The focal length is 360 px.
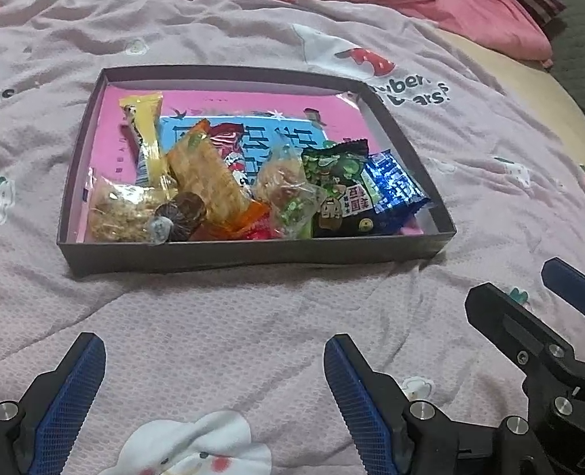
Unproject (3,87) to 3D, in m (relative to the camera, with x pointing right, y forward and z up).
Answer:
(-0.305, 0.268, 0.173)

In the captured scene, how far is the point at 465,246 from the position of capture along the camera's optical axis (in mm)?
309

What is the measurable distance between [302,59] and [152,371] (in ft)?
1.443

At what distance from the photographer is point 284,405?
195 millimetres

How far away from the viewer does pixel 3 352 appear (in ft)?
0.506

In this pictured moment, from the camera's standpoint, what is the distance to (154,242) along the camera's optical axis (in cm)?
20.1

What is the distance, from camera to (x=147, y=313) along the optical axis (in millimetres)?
207

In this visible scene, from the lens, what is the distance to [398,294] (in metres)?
0.267

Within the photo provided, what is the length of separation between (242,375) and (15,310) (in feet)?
0.502

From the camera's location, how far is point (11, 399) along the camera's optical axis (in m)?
0.141

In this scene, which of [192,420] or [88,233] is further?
[88,233]

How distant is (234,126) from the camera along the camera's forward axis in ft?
0.939

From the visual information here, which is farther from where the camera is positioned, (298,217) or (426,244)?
(426,244)

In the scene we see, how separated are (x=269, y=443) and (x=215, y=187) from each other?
0.164 meters

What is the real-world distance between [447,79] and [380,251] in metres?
0.434

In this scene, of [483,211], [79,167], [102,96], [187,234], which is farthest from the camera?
[483,211]

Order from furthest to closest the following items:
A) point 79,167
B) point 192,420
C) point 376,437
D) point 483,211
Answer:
point 483,211, point 79,167, point 192,420, point 376,437

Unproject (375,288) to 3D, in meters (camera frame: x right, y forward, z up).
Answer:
(0.064, 0.266, -0.038)

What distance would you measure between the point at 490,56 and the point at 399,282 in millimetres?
1002

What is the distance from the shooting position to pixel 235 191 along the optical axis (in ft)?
0.762

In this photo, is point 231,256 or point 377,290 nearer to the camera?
point 231,256

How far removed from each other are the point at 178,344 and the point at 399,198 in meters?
0.192

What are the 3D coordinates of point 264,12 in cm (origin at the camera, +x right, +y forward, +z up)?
(-2.8, 50.4, 37.2)
